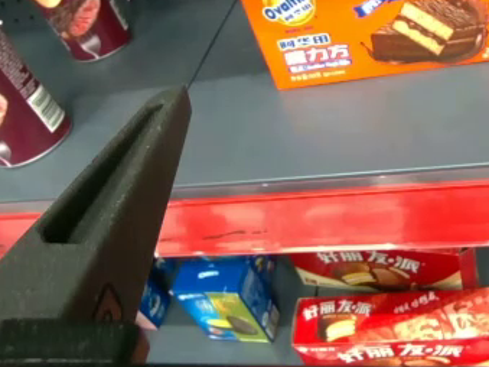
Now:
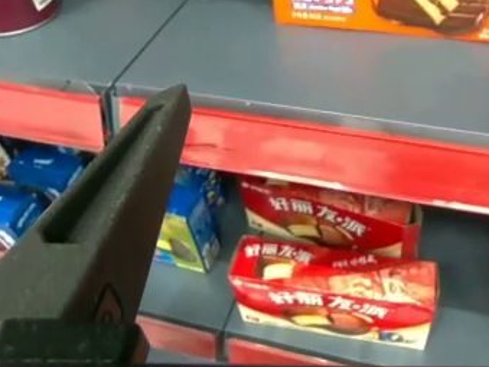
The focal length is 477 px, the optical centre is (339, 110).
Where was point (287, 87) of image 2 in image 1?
[301, 156]
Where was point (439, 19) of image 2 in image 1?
[438, 50]
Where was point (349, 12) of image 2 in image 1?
[347, 63]
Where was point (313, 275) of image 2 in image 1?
[377, 326]
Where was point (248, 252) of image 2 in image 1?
[307, 315]
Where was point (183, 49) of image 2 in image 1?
[194, 139]
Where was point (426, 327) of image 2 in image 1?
out of view
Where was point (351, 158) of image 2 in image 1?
[380, 216]
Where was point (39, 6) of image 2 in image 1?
[52, 128]
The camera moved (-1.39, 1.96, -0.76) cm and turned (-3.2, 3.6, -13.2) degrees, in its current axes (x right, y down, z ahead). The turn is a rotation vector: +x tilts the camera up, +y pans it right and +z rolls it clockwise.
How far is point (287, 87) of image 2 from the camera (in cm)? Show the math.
In image 1: (301, 156)
Lens distortion: small
Corrected for the turn = (301, 156) rotated by (3.2, -3.6, 13.2) degrees = (265, 116)
Shift in y = 116 - 87 = 29 px
Pixels from centre = 116 - 110 = 6 px
Depth = (focal length * move down - pixels from centre * move ahead) / shift = (477 * 1.96 - 6 * (-0.76)) / 29 = (934.92 - (-4.56)) / 29 = 939.48 / 29 = 32.4 cm
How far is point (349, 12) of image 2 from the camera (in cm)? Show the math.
In image 1: (347, 63)
Lens distortion: small
Corrected for the turn = (347, 63) rotated by (3.2, -3.6, 13.2) degrees = (331, 36)
Shift in y = 36 - 12 = 24 px
Pixels from centre = 36 - 110 = -74 px
Depth = (focal length * move down - pixels from centre * move ahead) / shift = (477 * 1.96 - (-74) * (-0.76)) / 24 = (934.92 - 56.24) / 24 = 878.68 / 24 = 36.6 cm
